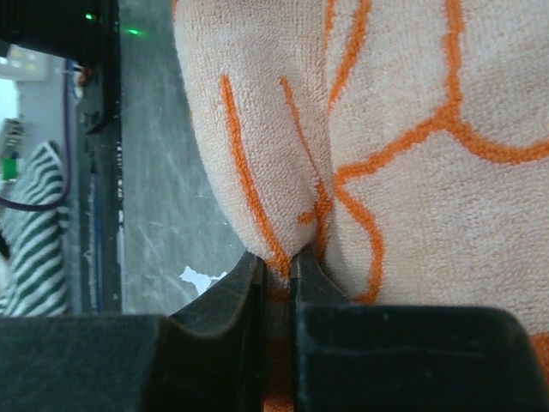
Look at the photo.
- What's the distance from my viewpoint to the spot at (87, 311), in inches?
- Around 15.7 in.
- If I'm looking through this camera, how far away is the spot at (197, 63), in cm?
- Around 12.8 cm.
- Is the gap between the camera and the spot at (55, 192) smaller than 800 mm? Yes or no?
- Yes.
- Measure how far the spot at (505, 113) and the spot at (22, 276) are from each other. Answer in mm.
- Somewhere around 511 mm.
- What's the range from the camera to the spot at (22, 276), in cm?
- Looks like 44.7 cm.
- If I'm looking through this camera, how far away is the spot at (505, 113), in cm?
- Roughly 8.6 cm from the viewpoint.
